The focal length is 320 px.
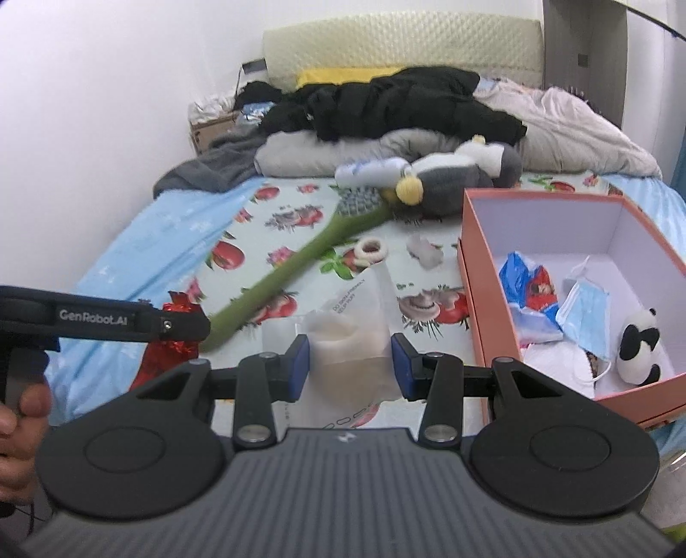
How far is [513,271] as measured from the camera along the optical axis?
0.390m

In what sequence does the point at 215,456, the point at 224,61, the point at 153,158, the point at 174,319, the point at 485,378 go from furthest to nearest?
the point at 224,61 > the point at 153,158 > the point at 174,319 > the point at 485,378 > the point at 215,456

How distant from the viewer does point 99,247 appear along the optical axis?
115.3 centimetres

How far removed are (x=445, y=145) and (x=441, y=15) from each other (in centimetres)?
149.7

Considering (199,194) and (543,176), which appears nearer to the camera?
(543,176)

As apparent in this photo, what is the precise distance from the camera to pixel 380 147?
768 millimetres

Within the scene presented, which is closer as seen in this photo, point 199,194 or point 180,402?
point 180,402

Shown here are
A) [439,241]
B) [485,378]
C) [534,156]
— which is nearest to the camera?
[485,378]

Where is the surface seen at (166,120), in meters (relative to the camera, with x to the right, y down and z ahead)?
(-1.075, -0.878, 1.516)

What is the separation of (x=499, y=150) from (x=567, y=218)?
0.223 metres

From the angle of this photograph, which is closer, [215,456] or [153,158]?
[215,456]

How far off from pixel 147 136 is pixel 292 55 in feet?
3.462

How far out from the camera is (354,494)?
45mm

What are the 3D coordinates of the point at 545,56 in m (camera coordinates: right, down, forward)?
(1.301, -1.395, 1.443)

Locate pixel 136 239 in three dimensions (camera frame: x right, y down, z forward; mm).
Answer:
(-563, -77, 713)

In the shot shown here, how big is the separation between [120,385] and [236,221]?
406 mm

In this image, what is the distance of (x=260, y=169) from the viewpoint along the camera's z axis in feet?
2.847

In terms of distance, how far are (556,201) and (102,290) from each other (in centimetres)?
89.9

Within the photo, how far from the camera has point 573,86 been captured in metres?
1.505

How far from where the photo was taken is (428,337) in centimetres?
39.4

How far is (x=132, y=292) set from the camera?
52.6 cm

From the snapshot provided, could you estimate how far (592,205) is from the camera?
401mm

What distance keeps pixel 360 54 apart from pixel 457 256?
5.820ft
